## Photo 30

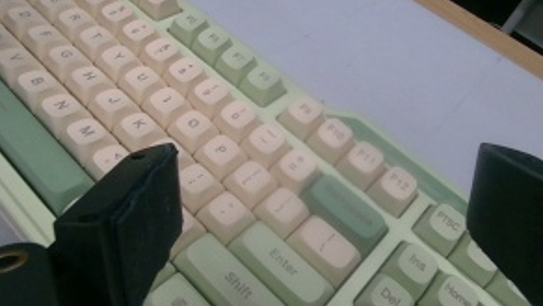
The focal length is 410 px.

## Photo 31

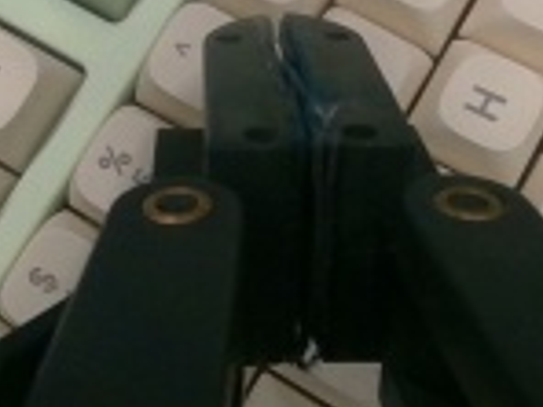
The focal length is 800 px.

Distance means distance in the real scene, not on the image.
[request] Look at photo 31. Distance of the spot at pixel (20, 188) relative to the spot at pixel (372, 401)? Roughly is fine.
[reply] 6 cm
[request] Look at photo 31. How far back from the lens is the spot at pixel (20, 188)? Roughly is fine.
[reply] 12 cm
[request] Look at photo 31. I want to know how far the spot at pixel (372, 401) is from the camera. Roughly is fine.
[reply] 11 cm
